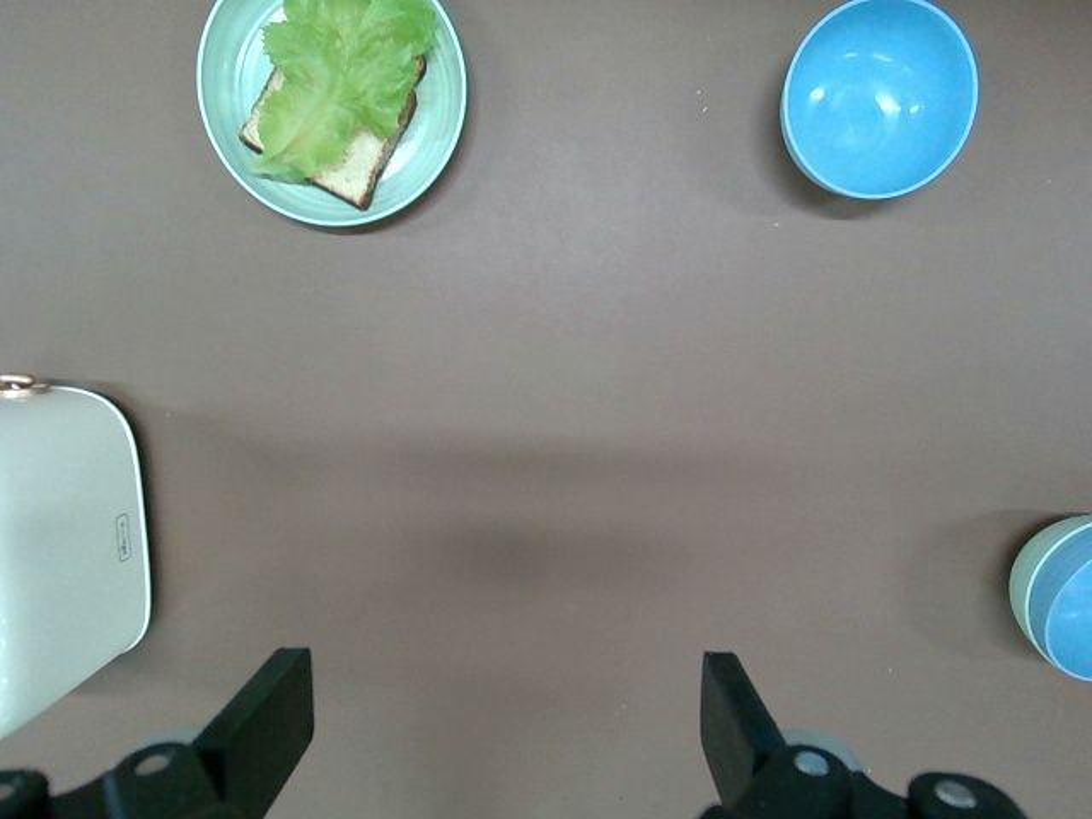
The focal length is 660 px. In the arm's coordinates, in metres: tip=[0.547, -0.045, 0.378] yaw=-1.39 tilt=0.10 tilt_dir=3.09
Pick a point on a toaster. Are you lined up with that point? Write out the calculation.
Toaster: pixel (74, 528)
Going straight down, the gripper lands at: (548, 409)
Error right in the image ≈ -0.333 m
Error up in the image ≈ -0.065 m
Image right, in the arm's axes = (cos(yaw), sin(yaw)) = (cos(-1.39), sin(-1.39)) = (0.180, -0.984)
Image up, in the arm's axes = (-sin(yaw), cos(yaw)) = (0.984, 0.180)
Move = error right × image right + error up × image up = -0.333 × (0.180, -0.984) + (-0.065) × (0.984, 0.180) = (-0.124, 0.316) m
Goal = tip + move = (0.547, -0.045) + (-0.124, 0.316) = (0.423, 0.271) m
Length of the move = √((-0.124)² + 0.316²) = 0.339 m
Lined up (within 0.02 m)? 0.339 ≥ 0.02, so no
